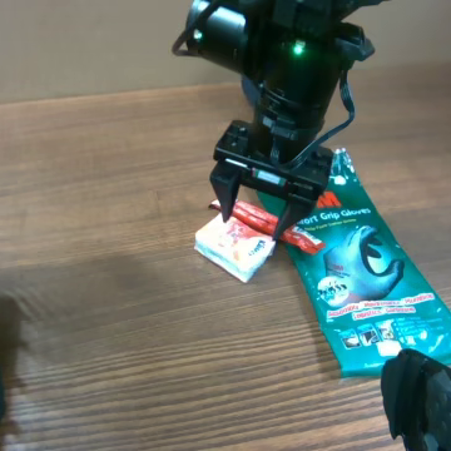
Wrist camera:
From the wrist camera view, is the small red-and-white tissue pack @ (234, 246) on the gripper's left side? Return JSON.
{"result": false}
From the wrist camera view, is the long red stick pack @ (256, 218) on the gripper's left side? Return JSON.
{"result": false}
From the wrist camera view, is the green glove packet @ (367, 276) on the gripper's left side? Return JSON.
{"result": false}
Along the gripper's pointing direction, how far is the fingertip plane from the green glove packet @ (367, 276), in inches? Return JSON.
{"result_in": 11.3}
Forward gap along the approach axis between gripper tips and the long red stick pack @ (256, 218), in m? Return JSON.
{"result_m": 0.359}
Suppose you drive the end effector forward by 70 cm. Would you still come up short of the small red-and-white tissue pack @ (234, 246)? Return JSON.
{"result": false}
